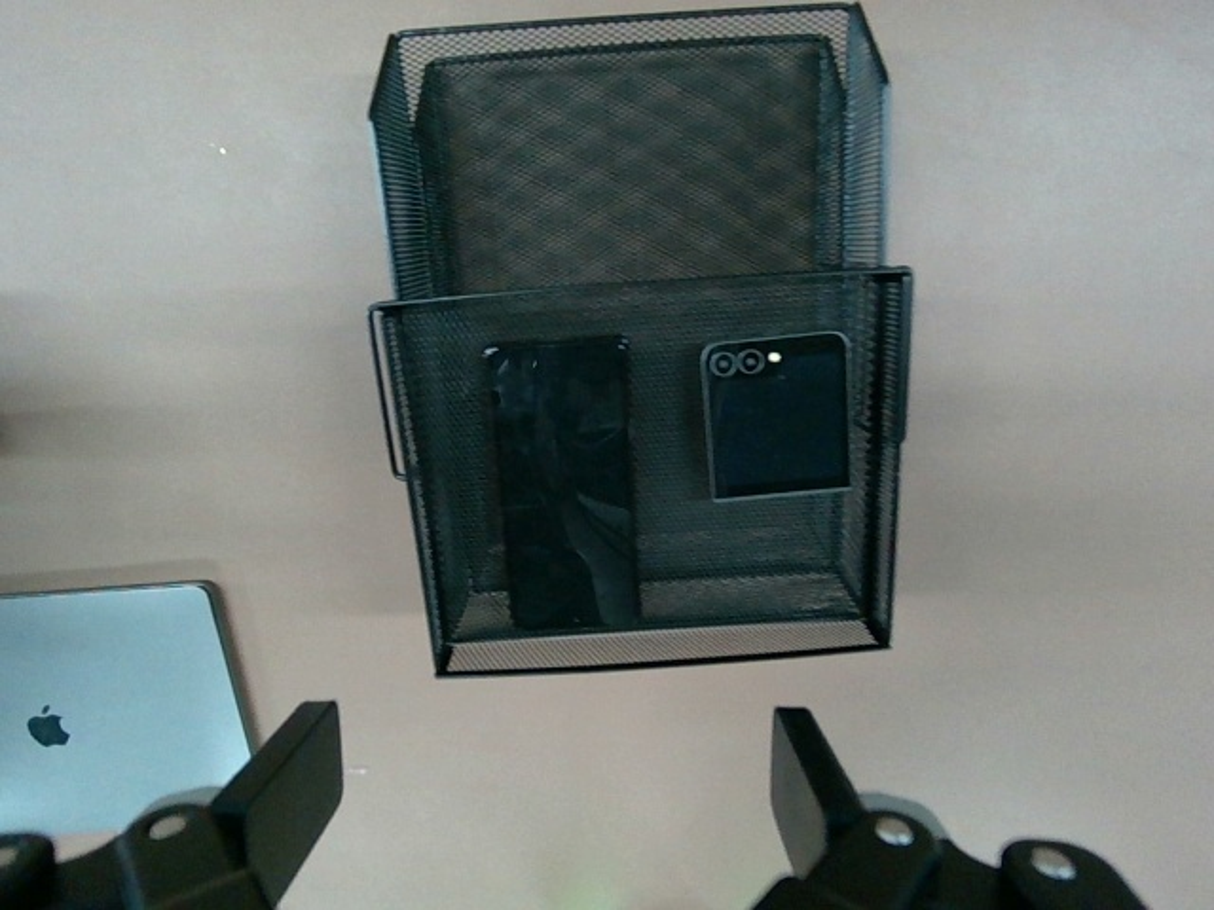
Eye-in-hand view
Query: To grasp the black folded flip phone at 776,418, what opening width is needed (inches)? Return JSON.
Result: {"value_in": 2.8}
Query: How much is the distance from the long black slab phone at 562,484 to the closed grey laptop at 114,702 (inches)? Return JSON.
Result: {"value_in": 17.5}
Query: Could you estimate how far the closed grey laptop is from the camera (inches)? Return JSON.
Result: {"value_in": 22.3}
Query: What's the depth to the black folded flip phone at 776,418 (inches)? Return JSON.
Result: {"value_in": 14.4}
